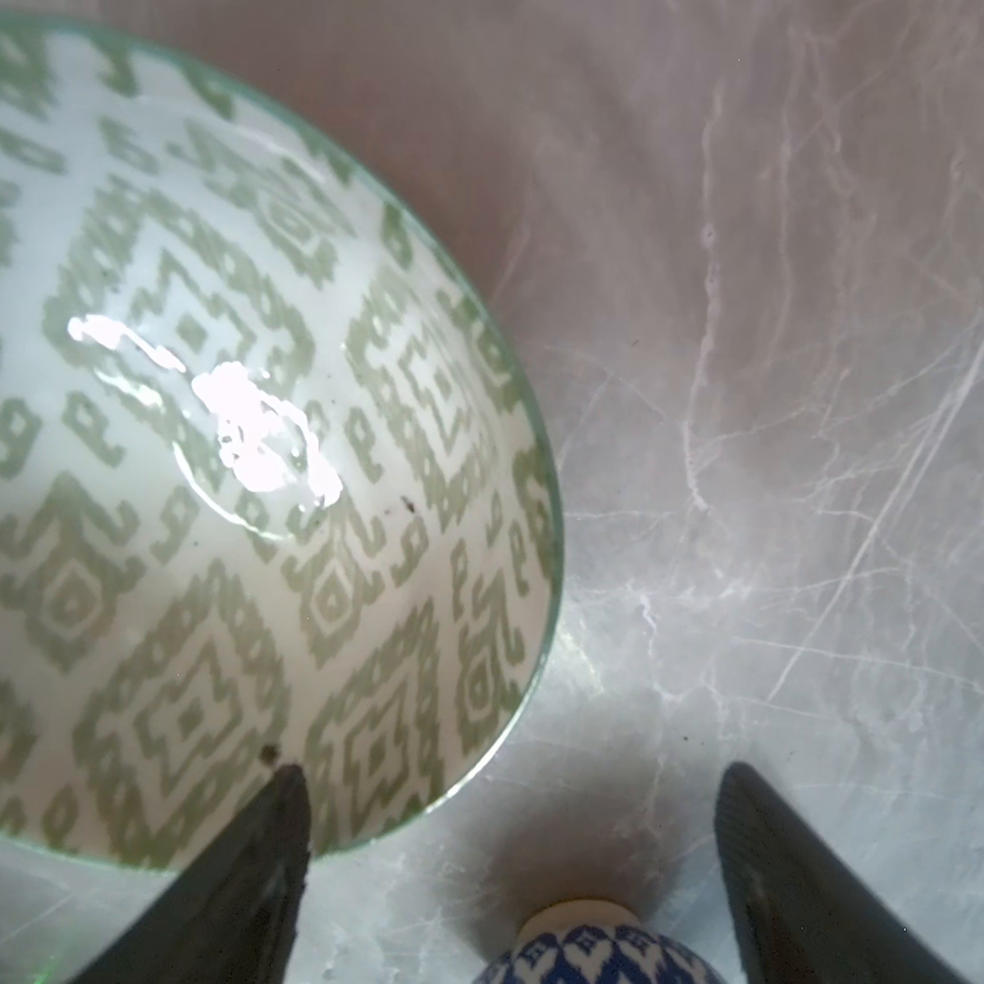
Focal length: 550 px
[request] Seen from the wrist camera, is moving the blue-white floral bowl at (582, 940) toward the pale green patterned bowl at (156, 535) a move to the right or to the left? Answer in JSON.
[reply] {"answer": "left"}
[request] Assess: does a 1 cm forward motion of the gripper take the fingertips past the blue-white floral bowl at (582, 940)? Answer in JSON.
[reply] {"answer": false}
[request] Look at the pale green patterned bowl at (156, 535). Is the blue-white floral bowl at (582, 940) farther from the camera than that, or closer? Answer in JSON.
[reply] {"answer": "farther"}
[request] quick one: in the image, would the pale green patterned bowl at (156, 535) go down or up to get to the blue-white floral bowl at (582, 940)? Answer in JSON.
[reply] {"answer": "down"}
